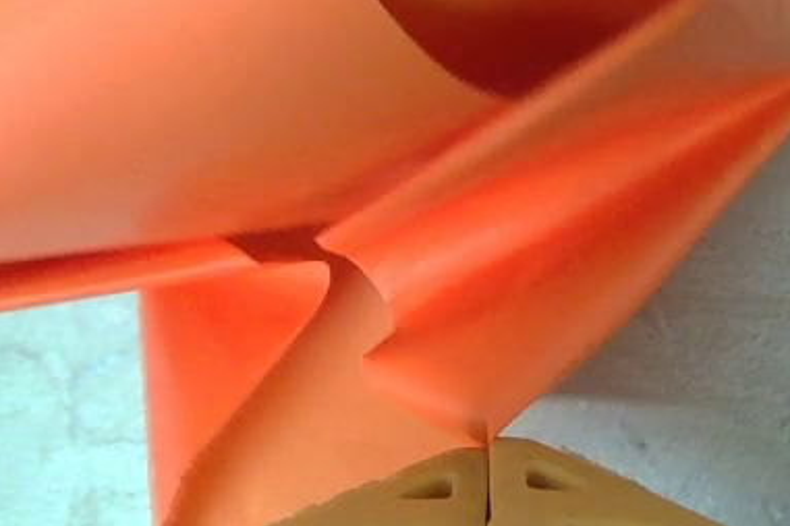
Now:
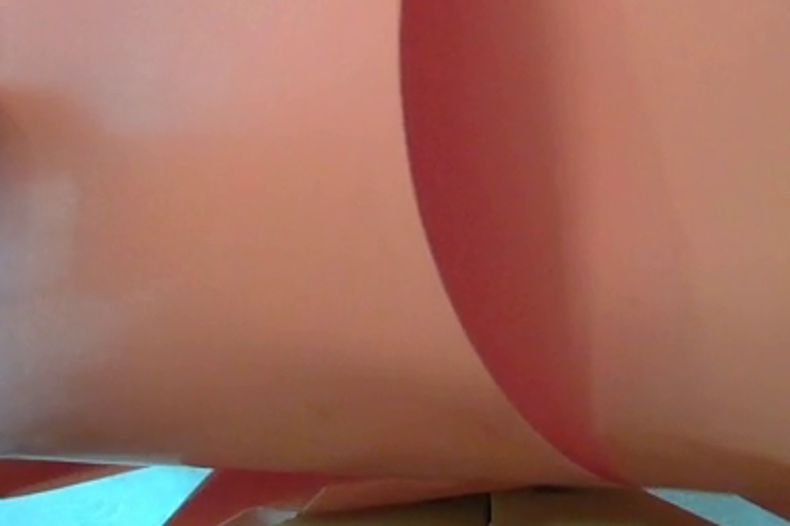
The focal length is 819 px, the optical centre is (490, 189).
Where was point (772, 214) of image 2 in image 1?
out of view
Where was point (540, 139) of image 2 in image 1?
out of view
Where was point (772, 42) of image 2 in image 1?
out of view
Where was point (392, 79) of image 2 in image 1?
out of view
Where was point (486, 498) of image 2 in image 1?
on the gripper
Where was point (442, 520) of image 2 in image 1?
on the gripper
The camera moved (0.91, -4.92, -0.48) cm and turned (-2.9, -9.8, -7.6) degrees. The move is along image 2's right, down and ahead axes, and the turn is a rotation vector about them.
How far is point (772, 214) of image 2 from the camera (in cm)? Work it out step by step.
Match in image 1: out of view, so can't triangulate
Estimated depth ≈ 6.0 cm
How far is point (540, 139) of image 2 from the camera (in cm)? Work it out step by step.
Match in image 1: out of view, so can't triangulate
Estimated depth ≈ 6.3 cm
